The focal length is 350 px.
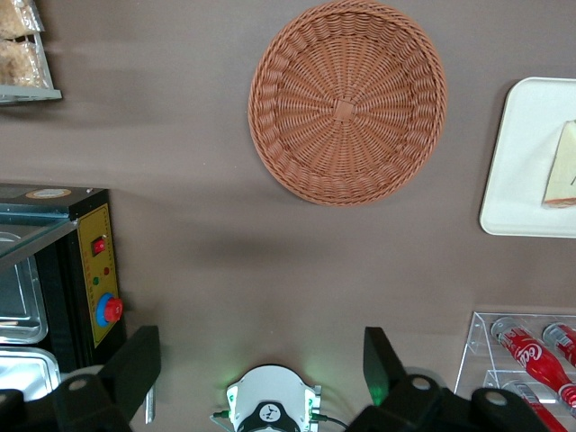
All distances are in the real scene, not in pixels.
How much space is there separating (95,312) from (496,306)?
0.743 meters

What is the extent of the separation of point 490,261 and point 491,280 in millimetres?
42

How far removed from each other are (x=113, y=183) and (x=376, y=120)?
1.518 ft

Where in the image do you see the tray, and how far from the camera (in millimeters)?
(526, 162), 596 millimeters

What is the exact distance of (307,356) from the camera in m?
0.728

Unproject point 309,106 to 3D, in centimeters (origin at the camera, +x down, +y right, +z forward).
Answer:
(-18.3, 3.0, 56.0)

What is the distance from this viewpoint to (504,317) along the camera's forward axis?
69.5cm

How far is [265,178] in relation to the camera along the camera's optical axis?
1.996 feet

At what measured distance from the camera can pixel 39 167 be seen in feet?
1.972

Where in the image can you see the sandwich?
[562, 175]

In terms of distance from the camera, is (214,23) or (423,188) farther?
(423,188)

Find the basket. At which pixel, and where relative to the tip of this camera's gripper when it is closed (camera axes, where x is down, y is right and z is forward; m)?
[346, 100], offset (-0.245, 0.102, 0.394)

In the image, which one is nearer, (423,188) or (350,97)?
(350,97)

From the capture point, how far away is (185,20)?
530mm

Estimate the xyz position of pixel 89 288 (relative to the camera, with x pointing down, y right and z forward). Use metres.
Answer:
(0.109, -0.323, 0.558)

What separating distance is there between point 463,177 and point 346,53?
0.291 meters

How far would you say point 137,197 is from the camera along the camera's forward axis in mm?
619

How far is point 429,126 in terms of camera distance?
533 millimetres

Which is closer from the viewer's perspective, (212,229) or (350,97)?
(350,97)

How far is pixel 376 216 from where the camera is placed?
63.0 centimetres
